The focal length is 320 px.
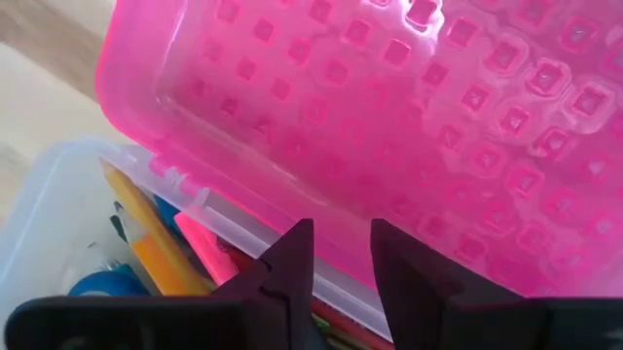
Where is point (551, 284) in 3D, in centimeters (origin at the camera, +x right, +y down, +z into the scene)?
(10.1, 4.5, 13.0)

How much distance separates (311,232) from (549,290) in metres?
0.111

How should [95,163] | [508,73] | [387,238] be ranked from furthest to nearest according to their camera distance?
[95,163] → [508,73] → [387,238]

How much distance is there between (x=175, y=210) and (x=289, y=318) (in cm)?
8.0

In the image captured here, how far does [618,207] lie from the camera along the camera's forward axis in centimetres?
12.3

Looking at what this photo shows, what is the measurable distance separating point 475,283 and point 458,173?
75 mm

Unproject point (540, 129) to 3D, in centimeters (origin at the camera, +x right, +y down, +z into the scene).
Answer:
(9.1, -1.9, 12.4)

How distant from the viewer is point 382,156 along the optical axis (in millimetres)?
133

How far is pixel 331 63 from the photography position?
0.131m

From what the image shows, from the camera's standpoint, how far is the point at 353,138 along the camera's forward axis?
133 millimetres

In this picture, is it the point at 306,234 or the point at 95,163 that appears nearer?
the point at 306,234

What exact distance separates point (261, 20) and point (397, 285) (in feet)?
0.380

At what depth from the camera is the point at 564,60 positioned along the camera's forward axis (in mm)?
120

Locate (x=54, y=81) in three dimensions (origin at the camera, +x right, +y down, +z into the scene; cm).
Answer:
(-12.3, -4.6, 15.0)

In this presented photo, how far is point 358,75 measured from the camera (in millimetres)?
130

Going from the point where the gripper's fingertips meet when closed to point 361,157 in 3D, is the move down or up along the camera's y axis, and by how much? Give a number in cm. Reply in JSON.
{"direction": "up", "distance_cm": 2.7}

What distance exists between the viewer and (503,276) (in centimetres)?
13.3

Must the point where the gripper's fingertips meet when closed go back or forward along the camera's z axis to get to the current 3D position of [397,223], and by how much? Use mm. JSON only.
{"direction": "forward", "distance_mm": 27}

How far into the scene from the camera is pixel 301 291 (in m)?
0.073

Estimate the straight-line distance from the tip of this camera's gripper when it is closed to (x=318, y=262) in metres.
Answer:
0.025

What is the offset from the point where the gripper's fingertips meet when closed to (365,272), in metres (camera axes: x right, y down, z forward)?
(0.012, 0.021, 0.022)

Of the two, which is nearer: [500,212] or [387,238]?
[387,238]

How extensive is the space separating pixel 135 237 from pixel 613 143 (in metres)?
0.189

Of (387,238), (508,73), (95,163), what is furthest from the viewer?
(95,163)

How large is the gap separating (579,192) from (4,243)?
0.268 metres

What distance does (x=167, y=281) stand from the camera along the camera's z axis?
0.394 feet

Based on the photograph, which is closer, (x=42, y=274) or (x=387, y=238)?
(x=387, y=238)
